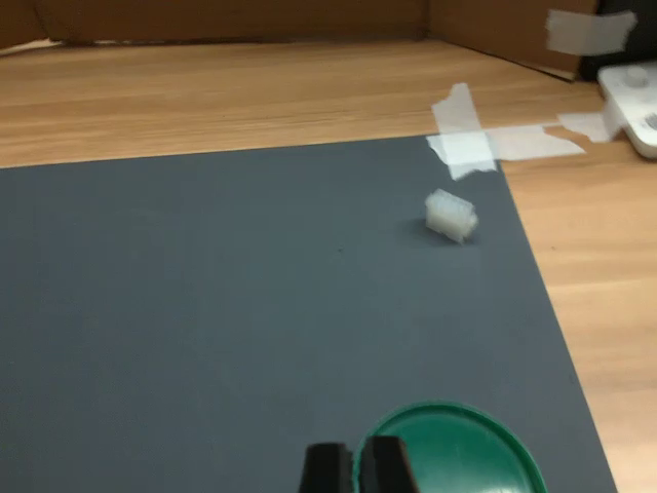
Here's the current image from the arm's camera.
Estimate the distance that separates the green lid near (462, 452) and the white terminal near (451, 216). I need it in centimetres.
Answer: 13 cm
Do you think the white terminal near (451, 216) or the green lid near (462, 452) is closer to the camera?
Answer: the green lid
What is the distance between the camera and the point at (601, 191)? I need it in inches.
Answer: 16 in
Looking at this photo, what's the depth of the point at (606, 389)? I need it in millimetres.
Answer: 315 mm
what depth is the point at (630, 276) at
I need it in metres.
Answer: 0.36 m
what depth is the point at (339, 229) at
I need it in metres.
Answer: 0.38 m
